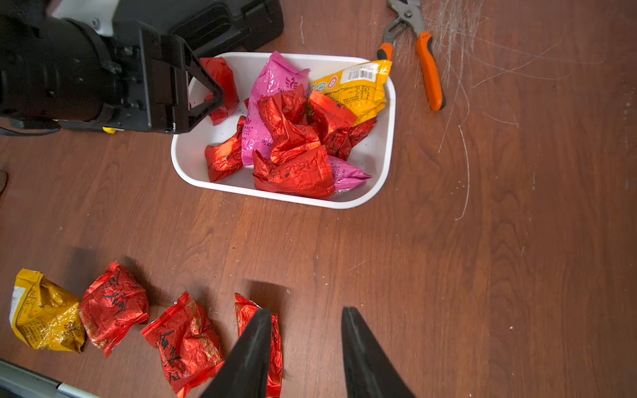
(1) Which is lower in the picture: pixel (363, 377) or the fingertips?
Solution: pixel (363, 377)
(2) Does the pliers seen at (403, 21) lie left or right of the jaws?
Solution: right
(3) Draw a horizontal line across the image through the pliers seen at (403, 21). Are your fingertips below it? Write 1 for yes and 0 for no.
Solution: 1
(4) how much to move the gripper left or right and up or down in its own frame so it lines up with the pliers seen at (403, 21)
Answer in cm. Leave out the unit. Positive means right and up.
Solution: [14, 16]
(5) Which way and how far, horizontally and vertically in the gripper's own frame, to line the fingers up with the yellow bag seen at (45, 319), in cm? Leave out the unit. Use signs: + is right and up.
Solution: [-30, -14]
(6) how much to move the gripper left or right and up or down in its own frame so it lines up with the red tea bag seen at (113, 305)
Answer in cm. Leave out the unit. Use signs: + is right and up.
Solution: [-23, -13]
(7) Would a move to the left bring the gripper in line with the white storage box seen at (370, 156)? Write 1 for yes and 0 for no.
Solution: 0
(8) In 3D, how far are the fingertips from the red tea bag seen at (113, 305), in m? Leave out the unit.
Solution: 0.29
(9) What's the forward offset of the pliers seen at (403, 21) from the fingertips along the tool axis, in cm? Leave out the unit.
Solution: 34
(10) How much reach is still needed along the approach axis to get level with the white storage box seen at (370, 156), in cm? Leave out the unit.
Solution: 21
